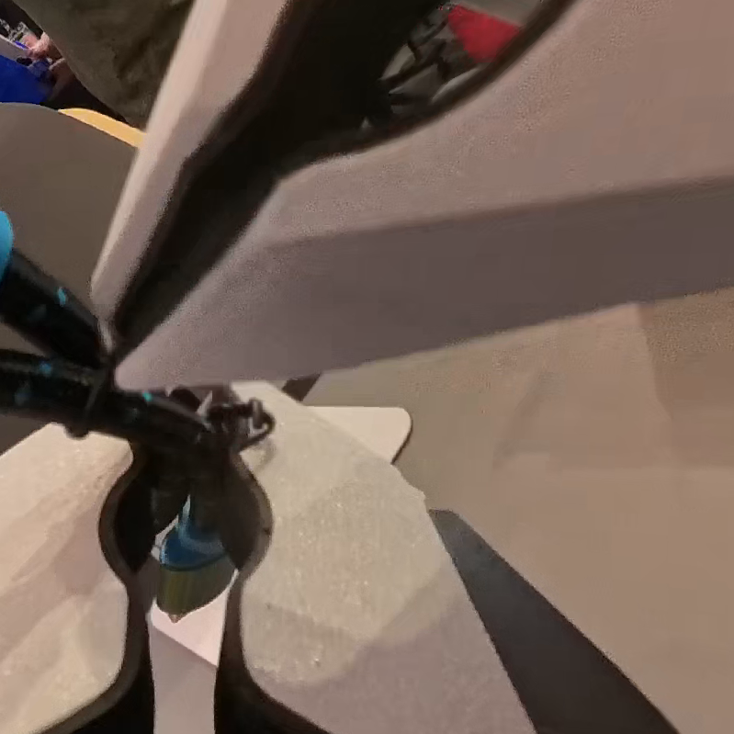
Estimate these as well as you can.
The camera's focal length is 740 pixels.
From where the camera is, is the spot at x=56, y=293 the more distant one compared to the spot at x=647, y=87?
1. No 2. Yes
2
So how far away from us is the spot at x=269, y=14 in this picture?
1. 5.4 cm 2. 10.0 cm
1
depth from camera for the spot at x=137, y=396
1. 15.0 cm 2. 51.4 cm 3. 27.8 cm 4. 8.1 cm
4
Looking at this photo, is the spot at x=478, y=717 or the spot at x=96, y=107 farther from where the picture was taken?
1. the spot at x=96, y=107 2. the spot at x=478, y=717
1
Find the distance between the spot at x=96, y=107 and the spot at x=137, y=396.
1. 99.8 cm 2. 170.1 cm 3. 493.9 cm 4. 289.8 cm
2
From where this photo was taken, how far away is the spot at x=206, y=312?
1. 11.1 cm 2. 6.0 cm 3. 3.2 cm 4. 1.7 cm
2
